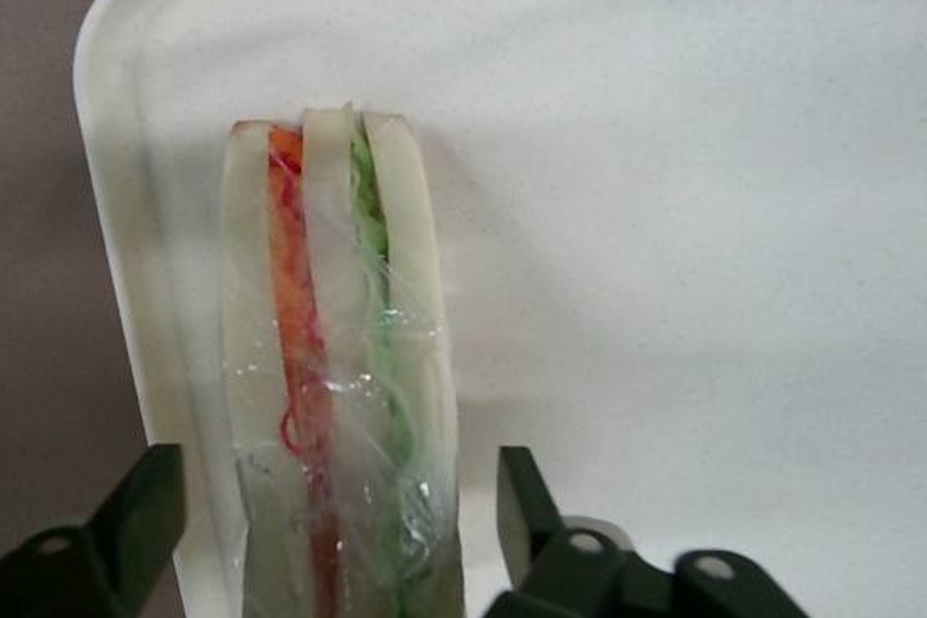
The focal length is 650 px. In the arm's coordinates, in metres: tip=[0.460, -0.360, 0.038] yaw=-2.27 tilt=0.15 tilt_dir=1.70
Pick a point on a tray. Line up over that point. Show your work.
Tray: pixel (660, 182)
Going straight down, the gripper lands at: (344, 465)
Offset right in the picture: about 0.081 m
Offset up in the picture: about 0.065 m
Picture right, in the arm's axes = (cos(yaw), sin(yaw)) = (cos(-2.27), sin(-2.27)) = (-0.644, -0.765)
Picture up, in the arm's axes = (-sin(yaw), cos(yaw)) = (0.765, -0.644)
Move = offset right * picture right + offset up * picture up = 0.081 * (-0.644, -0.765) + 0.065 * (0.765, -0.644) = (-0.002, -0.104) m
Goal = tip + move = (0.460, -0.360) + (-0.002, -0.104) = (0.458, -0.464) m
Length of the move = sqrt((-0.002)^2 + (-0.104)^2) = 0.104 m
Lined up before the move (within 0.02 m)? 0.104 >= 0.02, so no
